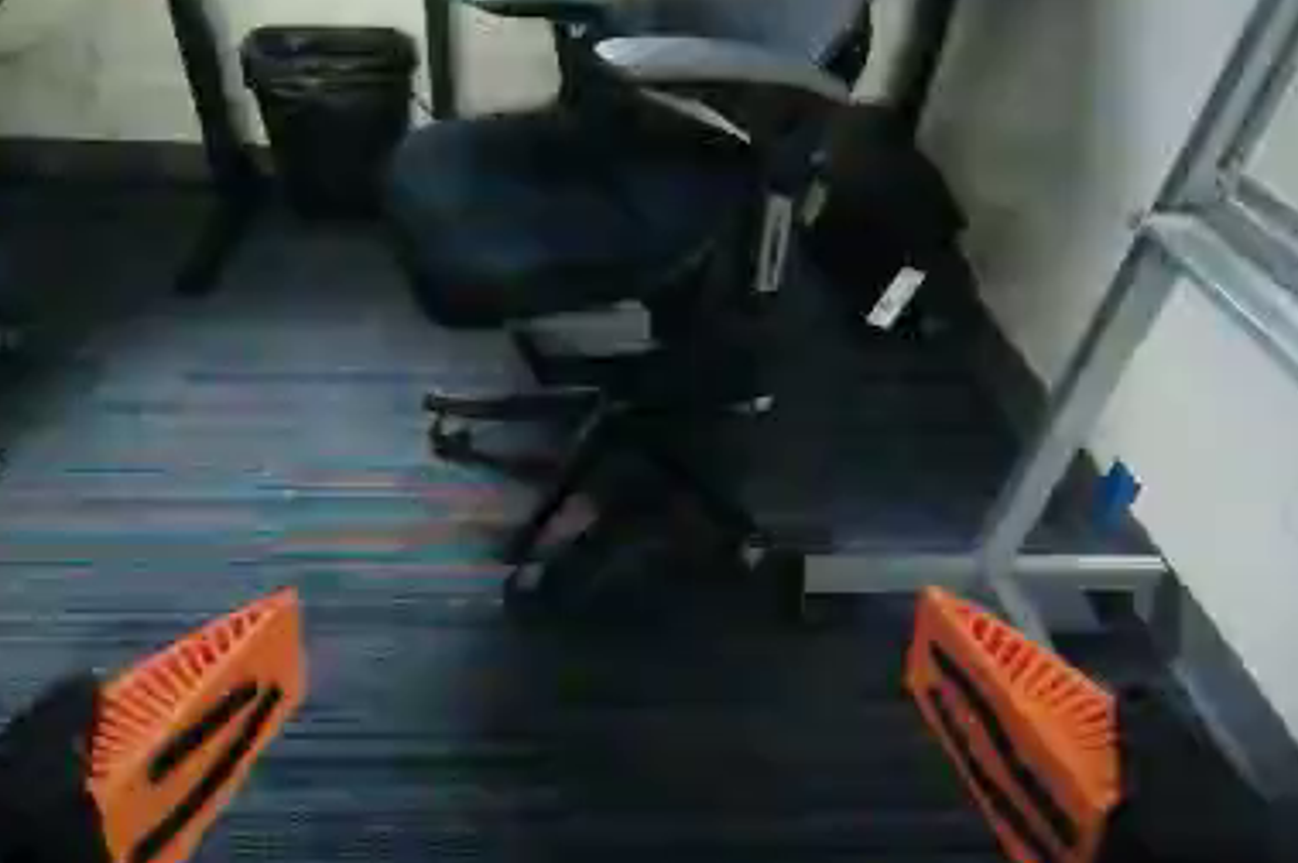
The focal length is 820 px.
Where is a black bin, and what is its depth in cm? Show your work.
Location: (333, 114)
Opposite edges: (328, 25), (328, 217)
Span in the image = 217 - 25 = 192 px
Physical span ≈ 43.5 cm
Depth = focal length × physical span / span in the image = 820 × 43.5 / 192 = 185.8 cm
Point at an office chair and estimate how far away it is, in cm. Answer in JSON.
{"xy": [666, 207], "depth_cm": 102.1}
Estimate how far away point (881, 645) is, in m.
1.18
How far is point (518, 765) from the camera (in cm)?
103.5
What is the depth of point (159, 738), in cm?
13.5
